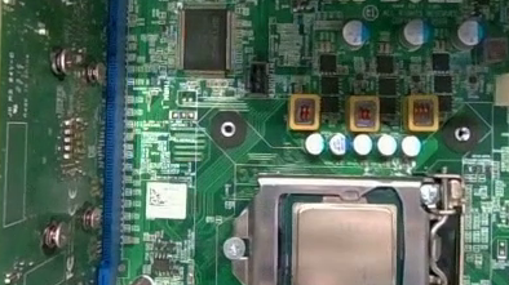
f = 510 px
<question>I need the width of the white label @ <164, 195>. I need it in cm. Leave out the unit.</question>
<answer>1.3</answer>
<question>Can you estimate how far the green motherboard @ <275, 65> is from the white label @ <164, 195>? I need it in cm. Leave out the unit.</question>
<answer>5.6</answer>
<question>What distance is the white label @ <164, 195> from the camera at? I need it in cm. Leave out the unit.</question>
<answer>16.7</answer>
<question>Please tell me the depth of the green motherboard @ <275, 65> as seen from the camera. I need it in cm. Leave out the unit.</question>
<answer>16.7</answer>
